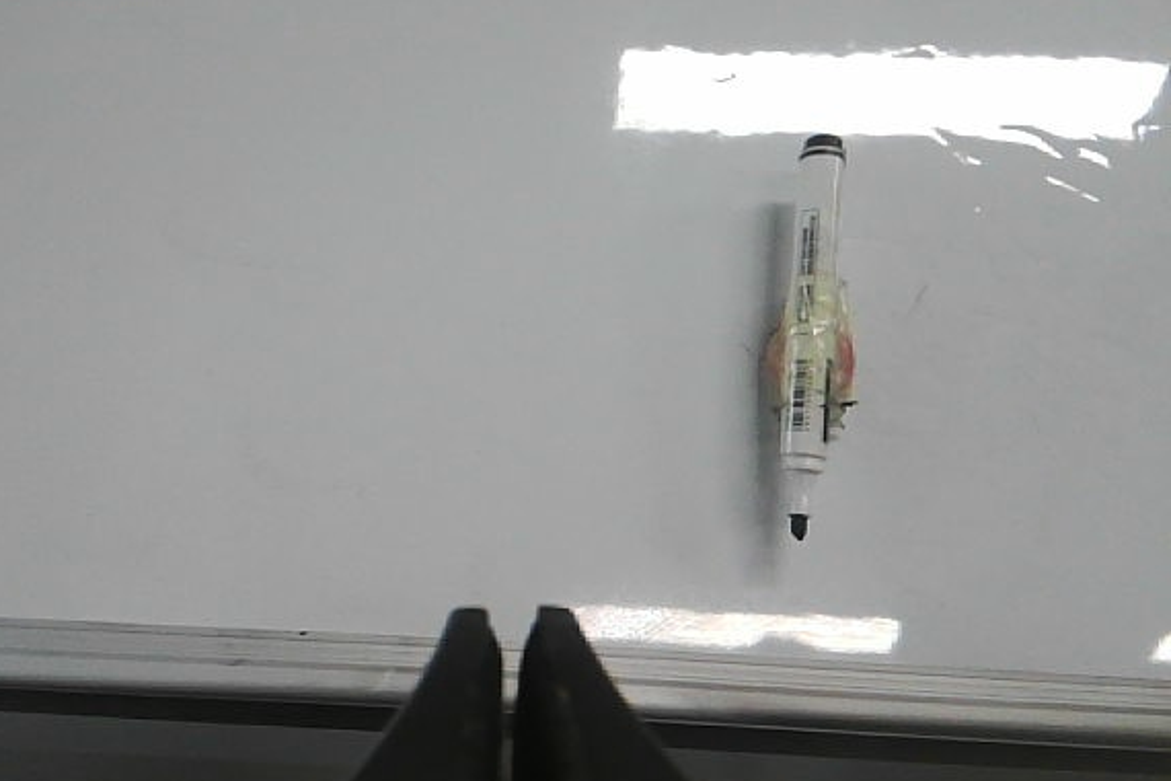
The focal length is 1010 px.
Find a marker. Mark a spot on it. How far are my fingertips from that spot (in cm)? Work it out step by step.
Where the fingertips would meet: at (511, 680), depth ≈ 11.6 cm
Marker: at (812, 352), depth ≈ 32.5 cm
Forward = object depth − fingertip depth = 32.5 − 11.6 = 20.9 cm
Right of the fingertips ≈ 9.6 cm
Down from the fingertips ≈ -4.6 cm
Straight-line distance = √(forward² + right² + down²) = √(20.9² + 9.6² + (-4.6)²) = 23.5 cm
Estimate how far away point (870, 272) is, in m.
0.360
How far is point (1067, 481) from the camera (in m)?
0.342
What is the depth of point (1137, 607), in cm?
33.2
